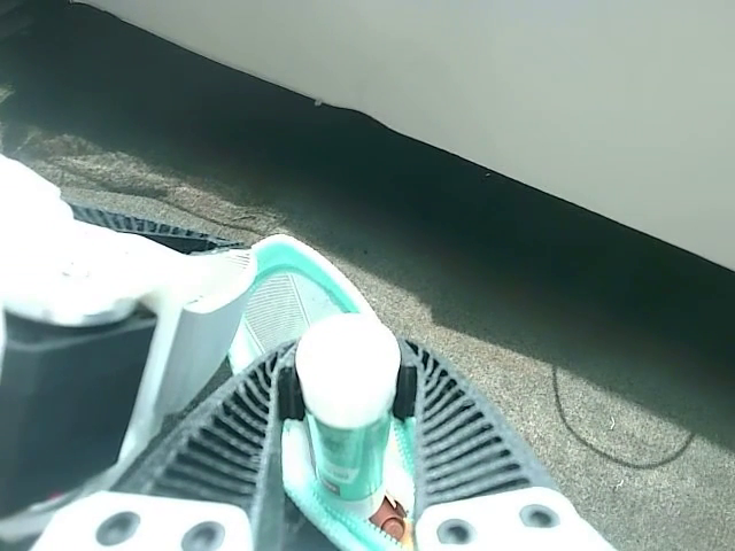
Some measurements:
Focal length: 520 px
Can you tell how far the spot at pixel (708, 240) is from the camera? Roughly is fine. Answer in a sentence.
The spot at pixel (708, 240) is at a depth of 381 mm.
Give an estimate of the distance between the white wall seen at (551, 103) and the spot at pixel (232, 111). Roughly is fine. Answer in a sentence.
The direct distance between the white wall seen at (551, 103) and the spot at pixel (232, 111) works out to 298 mm.
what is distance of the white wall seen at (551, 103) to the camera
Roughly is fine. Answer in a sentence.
The photo places the white wall seen at (551, 103) at a depth of 370 mm.
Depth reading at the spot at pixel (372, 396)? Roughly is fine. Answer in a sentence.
The distance from the camera to the spot at pixel (372, 396) is 115 mm.
